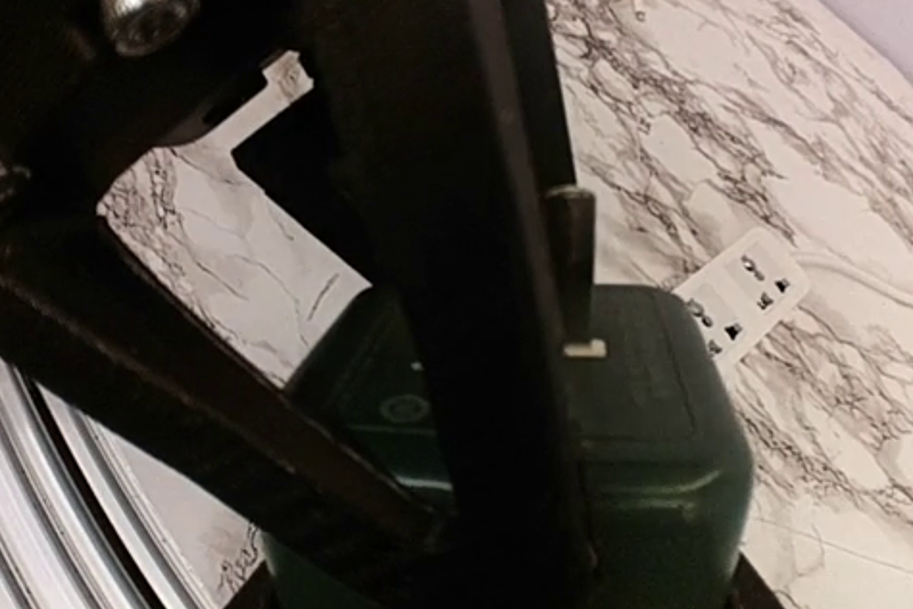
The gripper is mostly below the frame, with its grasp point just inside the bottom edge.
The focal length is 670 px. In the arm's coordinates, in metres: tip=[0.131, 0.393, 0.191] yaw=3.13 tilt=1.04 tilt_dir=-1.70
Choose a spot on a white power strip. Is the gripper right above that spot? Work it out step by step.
White power strip: at (754, 283)
Where the gripper would land: (480, 587)
Offset right in the picture ≈ 0.182 m
Offset up in the picture ≈ 0.158 m
Picture right, in the arm's axes = (cos(yaw), sin(yaw)) = (cos(3.13), sin(3.13)) = (-1.000, 0.012)
Picture up, in the arm's axes = (-sin(yaw), cos(yaw)) = (-0.012, -1.000)
Move = offset right × picture right + offset up × picture up = 0.182 × (-1.000, 0.012) + 0.158 × (-0.012, -1.000) = (-0.184, -0.156) m
New position = tip + move = (0.131, 0.393) + (-0.184, -0.156) = (-0.053, 0.237) m
Distance to move = √((-0.184)² + (-0.156)²) = 0.241 m
Lined up (within 0.02 m)? 0.241 ≥ 0.02, so no
